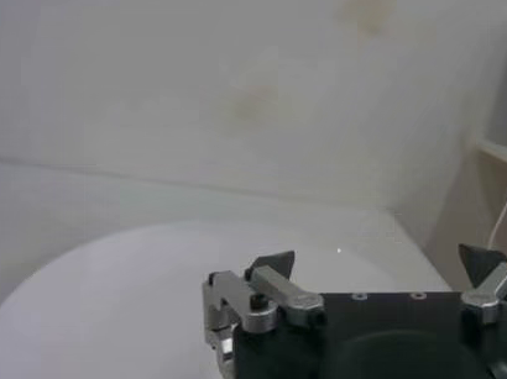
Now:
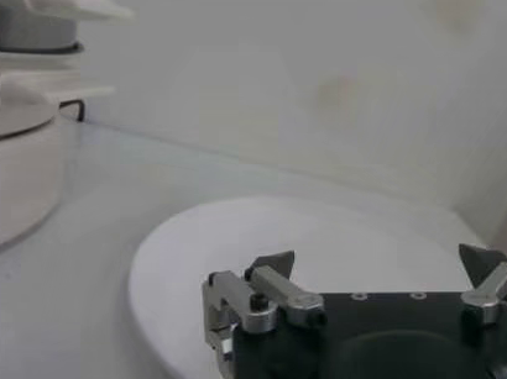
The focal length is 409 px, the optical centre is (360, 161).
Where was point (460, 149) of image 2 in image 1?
[388, 151]
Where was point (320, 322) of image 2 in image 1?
on the gripper
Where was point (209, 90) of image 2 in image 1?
[115, 113]
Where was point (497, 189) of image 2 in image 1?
[429, 187]
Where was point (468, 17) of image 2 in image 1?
[381, 20]
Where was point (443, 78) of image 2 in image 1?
[362, 82]
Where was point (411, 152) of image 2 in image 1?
[338, 158]
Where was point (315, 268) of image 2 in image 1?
hidden
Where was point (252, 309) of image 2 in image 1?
on the gripper
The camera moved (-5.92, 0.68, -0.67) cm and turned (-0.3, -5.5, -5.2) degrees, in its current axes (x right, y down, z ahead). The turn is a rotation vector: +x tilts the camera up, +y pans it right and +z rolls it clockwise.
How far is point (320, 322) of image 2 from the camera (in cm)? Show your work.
Same point in image 1: it moves with the camera, so can't triangulate
Depth by eye ≈ 14.7 cm
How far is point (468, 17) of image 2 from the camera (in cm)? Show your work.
Same point in image 1: (381, 20)
Lens distortion: small
Corrected for the turn = (381, 20) rotated by (0.3, 5.5, 5.2) degrees = (434, 20)
Shift in x = 434 - 468 = -34 px
Pixels from centre = 434 - 360 = 74 px
Depth = (focal length · move right - pixels from centre · move ahead) / shift = (409 · (-5.92) - 74 · (-0.67)) / (-34) = (-2421.28 - (-49.58)) / (-34) = -2371.7 / (-34) = 69.8 cm
